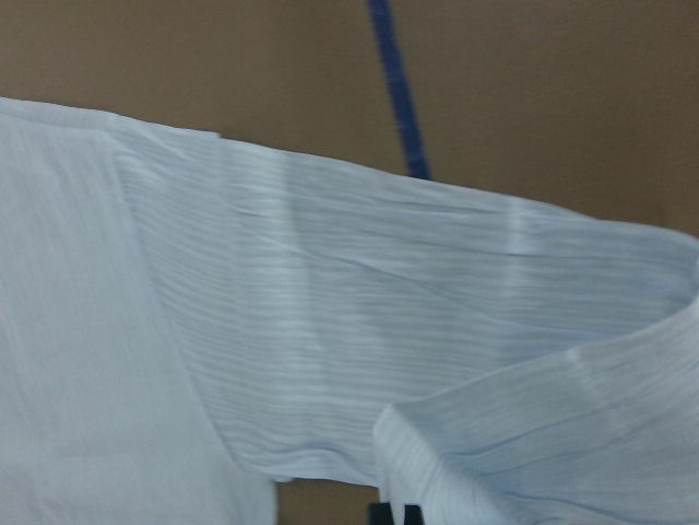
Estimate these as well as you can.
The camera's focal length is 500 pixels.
How far into the scene is the point at (496, 490), counting from the camera?
23.4 centimeters
what is distance of the point at (270, 370) to the camera
27.6 centimeters
Does the point at (426, 34) appear deeper in the image than the point at (282, 439)?
No
